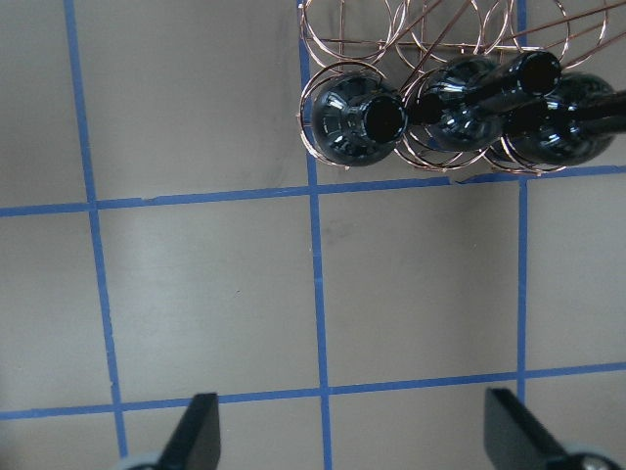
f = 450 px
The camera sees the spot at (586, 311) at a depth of 54cm.
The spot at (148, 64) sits 48cm from the camera.
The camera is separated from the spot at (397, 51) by 48cm.
